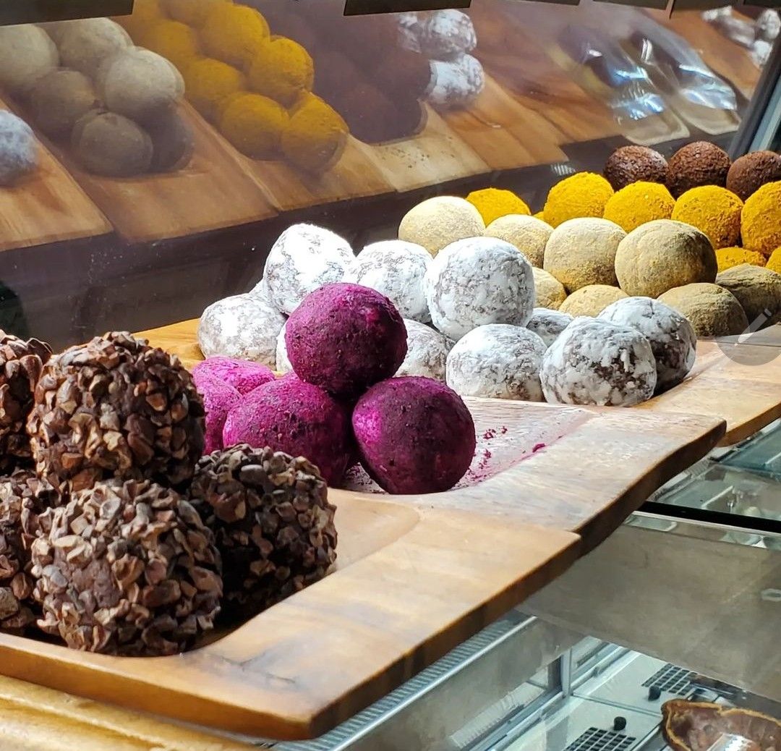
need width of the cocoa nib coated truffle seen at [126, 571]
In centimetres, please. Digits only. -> 4.1
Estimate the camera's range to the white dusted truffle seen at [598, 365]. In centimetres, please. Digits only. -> 55.6
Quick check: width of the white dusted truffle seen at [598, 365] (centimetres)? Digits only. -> 3.7
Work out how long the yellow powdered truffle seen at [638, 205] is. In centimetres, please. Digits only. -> 3.1
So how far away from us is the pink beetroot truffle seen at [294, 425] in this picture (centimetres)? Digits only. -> 46.5
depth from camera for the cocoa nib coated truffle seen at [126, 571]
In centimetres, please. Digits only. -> 36.4
